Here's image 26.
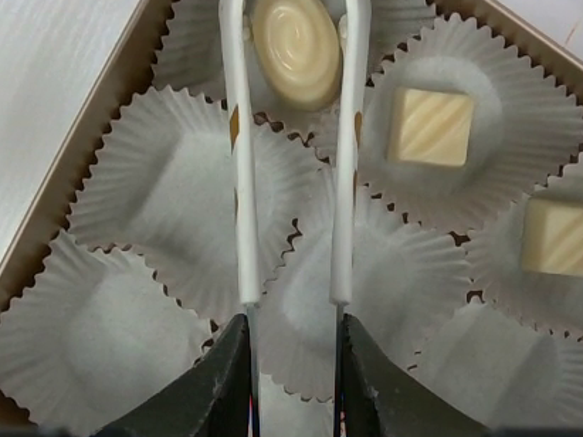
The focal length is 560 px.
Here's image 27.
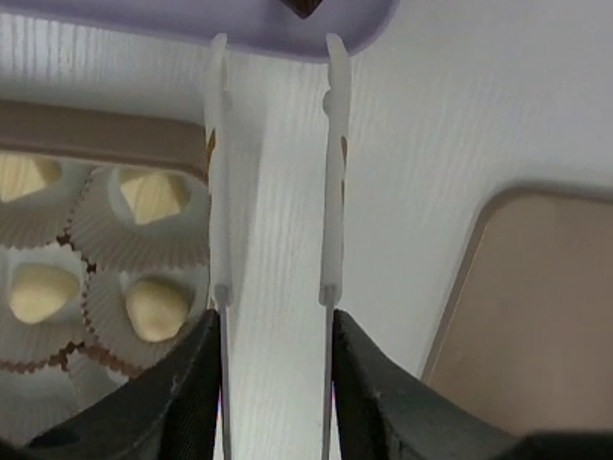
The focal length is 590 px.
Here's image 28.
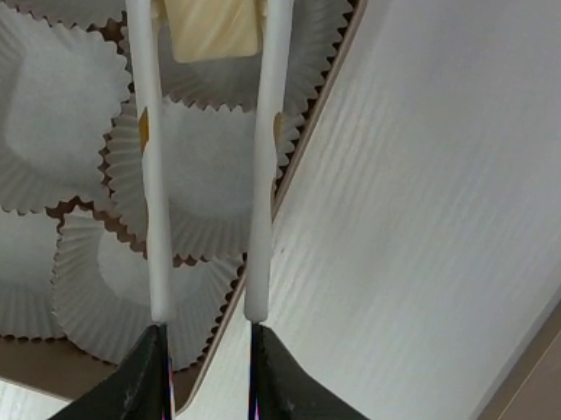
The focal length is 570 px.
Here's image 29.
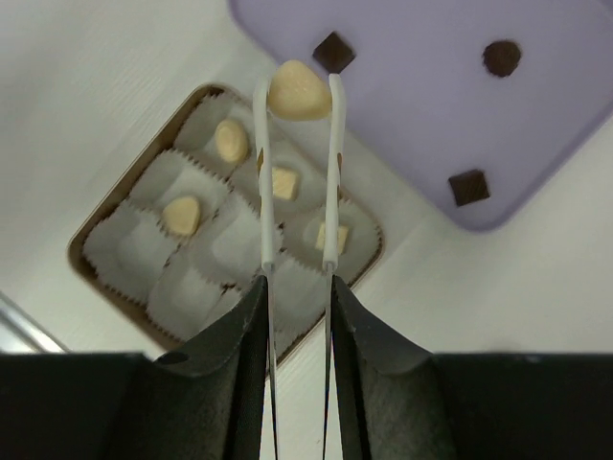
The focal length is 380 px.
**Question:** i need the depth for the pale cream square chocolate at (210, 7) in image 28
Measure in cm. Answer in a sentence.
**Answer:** The estimated depth of the pale cream square chocolate at (210, 7) in image 28 from the camera is 14.2 cm.

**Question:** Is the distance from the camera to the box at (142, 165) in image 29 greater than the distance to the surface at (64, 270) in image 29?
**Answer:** No.

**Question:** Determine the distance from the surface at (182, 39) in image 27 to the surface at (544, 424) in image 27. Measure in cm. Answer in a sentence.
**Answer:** A string stretched from the surface at (182, 39) in image 27 to the surface at (544, 424) in image 27 would measure 33.7 cm.

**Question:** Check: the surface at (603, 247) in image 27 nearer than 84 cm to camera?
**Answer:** Yes.

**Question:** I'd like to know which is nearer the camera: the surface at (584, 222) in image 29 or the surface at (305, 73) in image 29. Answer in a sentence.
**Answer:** Of the surface at (584, 222) in image 29 and the surface at (305, 73) in image 29, the shallower in depth is the surface at (305, 73) in image 29.

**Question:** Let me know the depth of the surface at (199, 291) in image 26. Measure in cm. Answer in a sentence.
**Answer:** The picture puts the surface at (199, 291) in image 26 at a depth of 18.4 cm.

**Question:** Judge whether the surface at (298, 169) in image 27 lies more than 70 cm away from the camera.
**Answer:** No.

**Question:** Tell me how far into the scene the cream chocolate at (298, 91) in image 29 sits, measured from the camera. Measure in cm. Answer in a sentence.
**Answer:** Seen from the camera, the cream chocolate at (298, 91) in image 29 lies at a depth of 17.3 cm.

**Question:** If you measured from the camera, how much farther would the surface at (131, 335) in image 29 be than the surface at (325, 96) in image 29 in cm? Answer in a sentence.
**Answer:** The camera's distance to the surface at (131, 335) in image 29 is greater than its distance to the surface at (325, 96) in image 29 by 17.0 cm.

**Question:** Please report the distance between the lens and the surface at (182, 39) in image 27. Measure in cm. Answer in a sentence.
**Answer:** The camera sees the surface at (182, 39) in image 27 at a depth of 26.0 cm.

